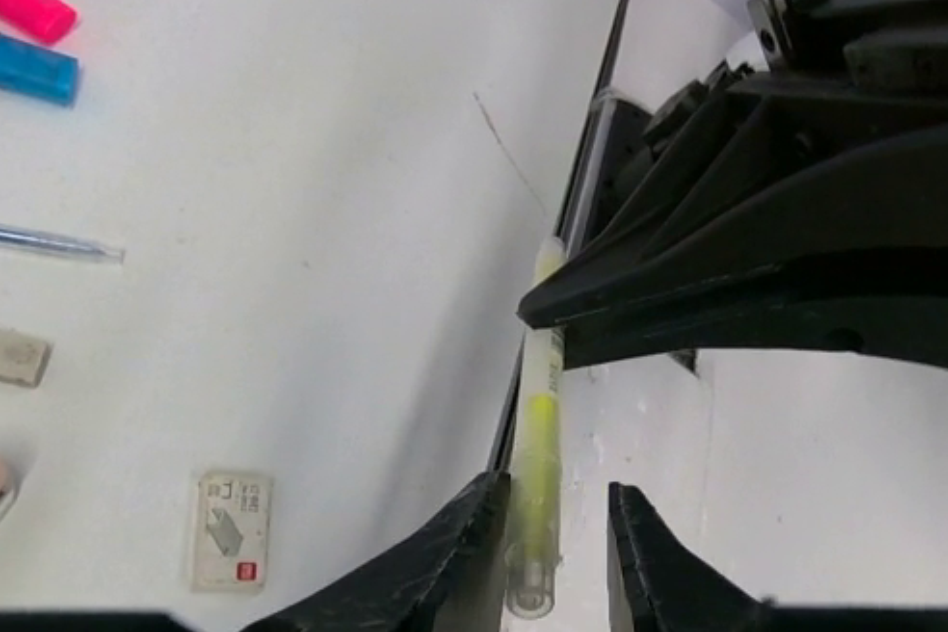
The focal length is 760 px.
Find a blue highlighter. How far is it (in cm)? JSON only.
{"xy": [4, 62], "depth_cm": 36.0}
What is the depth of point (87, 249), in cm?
36.4
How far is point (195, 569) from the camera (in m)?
0.338
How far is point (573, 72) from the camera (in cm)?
59.5
